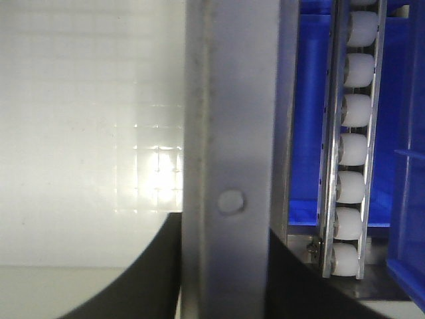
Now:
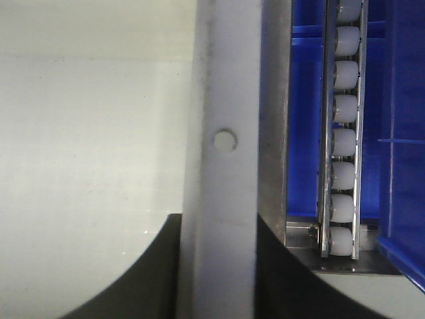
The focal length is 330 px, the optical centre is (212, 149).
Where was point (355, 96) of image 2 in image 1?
[368, 96]
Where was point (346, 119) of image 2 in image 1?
[356, 124]
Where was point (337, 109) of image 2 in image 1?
[347, 112]
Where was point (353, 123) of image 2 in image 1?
[364, 127]
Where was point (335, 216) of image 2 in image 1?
[340, 234]
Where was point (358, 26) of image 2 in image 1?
[375, 12]
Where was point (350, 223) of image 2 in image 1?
[356, 240]
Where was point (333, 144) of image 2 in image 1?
[340, 152]
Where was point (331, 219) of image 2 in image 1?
[334, 236]
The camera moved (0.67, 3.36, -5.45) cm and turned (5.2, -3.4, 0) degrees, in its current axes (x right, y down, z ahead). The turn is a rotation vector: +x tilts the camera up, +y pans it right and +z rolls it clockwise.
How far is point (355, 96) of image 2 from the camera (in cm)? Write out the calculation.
Match in image 1: (368, 96)
Lens distortion: small
Without the rotation = (368, 96) rotated by (-5.2, 3.4, 0) degrees = (391, 125)
Shift in x = 391 - 355 = 36 px
Pixels from centre = 391 - 212 = 179 px
Depth = (focal length * move right - pixels from centre * move ahead) / shift = (330 * 0.67 - 179 * (-5.45)) / 36 = (221.1 - (-975.55)) / 36 = 1196.65 / 36 = 33.2 cm
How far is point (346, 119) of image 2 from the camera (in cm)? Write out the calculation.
Match in image 1: (356, 124)
Lens distortion: small
Without the rotation = (356, 124) rotated by (-5.2, 3.4, 0) degrees = (380, 154)
Shift in y = 154 - 119 = 35 px
Pixels from centre = 154 - 149 = 5 px
Depth = (focal length * move down - pixels from centre * move ahead) / shift = (330 * 3.36 - 5 * (-5.45)) / 35 = (1108.8 - (-27.25)) / 35 = 1136.05 / 35 = 32.5 cm
